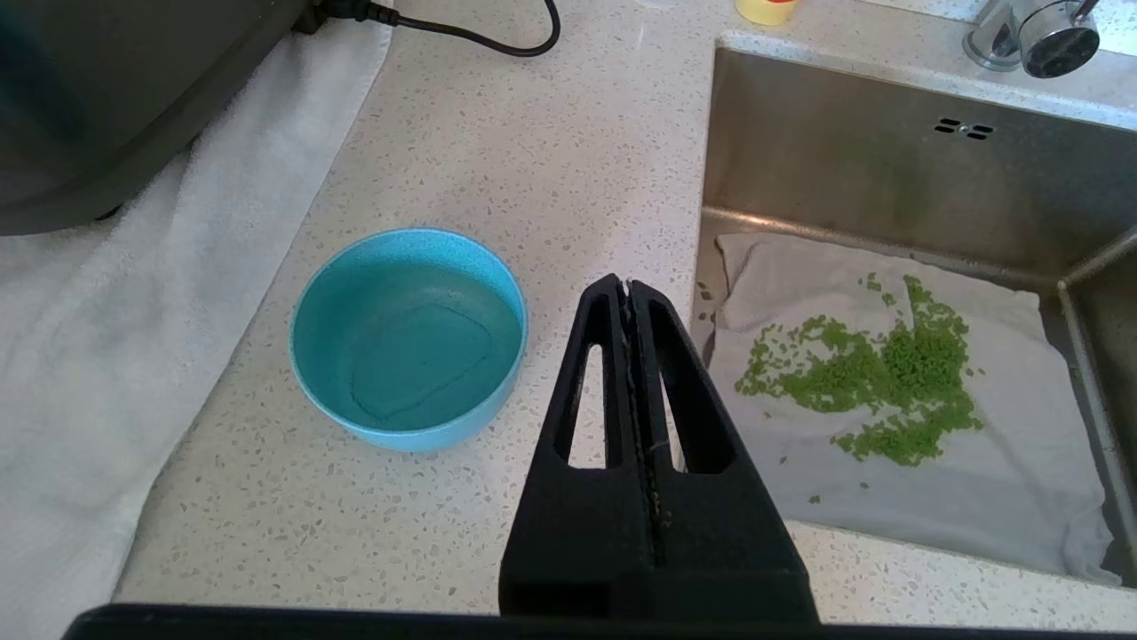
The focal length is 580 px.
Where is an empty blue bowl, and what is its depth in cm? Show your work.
Position in the image: (408, 338)
Endpoints: (312, 279), (509, 392)
Apparent size = sqrt((509 - 312)**2 + (392 - 279)**2) = 227 px
True size ~ 11.1 cm
Depth = focal length * true size / apparent size = 580 * 11.1 / 227 = 28.4 cm
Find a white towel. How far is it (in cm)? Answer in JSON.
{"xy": [134, 311], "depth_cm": 31.3}
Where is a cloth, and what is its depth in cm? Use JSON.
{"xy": [830, 475], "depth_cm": 51.5}
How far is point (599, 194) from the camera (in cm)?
38.6
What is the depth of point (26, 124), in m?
0.24
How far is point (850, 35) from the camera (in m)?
0.51
